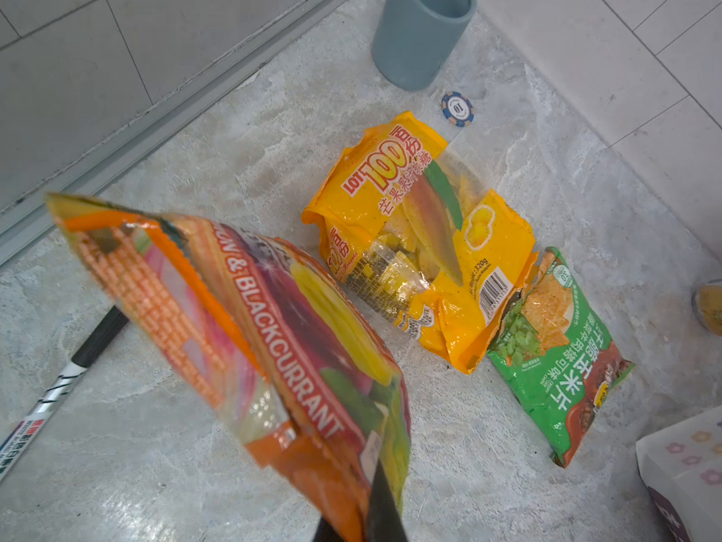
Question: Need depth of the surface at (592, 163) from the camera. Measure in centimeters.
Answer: 40.4 cm

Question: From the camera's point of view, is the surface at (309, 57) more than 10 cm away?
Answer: Yes

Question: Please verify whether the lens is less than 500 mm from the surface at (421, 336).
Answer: Yes

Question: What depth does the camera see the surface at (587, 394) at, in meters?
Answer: 0.262 m

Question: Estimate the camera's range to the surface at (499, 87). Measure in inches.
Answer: 15.1 in

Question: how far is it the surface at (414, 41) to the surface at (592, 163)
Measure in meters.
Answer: 0.283 m

